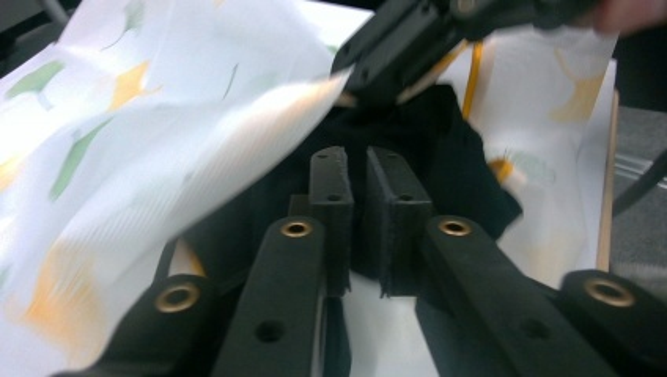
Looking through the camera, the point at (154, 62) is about 35.1 cm away.
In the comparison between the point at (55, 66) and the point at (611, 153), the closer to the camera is the point at (611, 153).
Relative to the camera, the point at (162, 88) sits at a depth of 32.8 cm.
